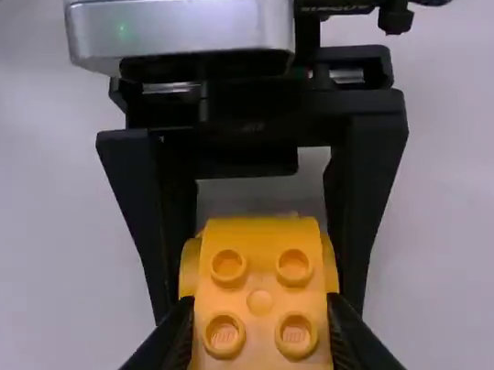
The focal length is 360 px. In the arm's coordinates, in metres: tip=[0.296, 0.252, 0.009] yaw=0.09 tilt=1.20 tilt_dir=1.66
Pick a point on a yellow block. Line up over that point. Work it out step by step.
Yellow block: pixel (259, 275)
Spot straight below the gripper: (264, 315)
Gap right in the image: about 0.000 m
Gap up in the image: about 0.006 m
Image right, in the arm's axes = (cos(yaw), sin(yaw)) = (cos(0.09), sin(0.09)) = (0.996, 0.090)
Image up, in the arm's axes = (-sin(yaw), cos(yaw)) = (-0.090, 0.996)
Move = gap right * image right + gap up * image up = 0.000 * (0.996, 0.090) + 0.006 * (-0.090, 0.996) = (-0.001, 0.006) m
New position = tip + move = (0.296, 0.252) + (-0.001, 0.006) = (0.295, 0.258) m
Distance to move = sqrt((-0.001)^2 + 0.006^2) = 0.006 m
Lined up before the move (within 0.02 m)? 0.006 < 0.02, so yes
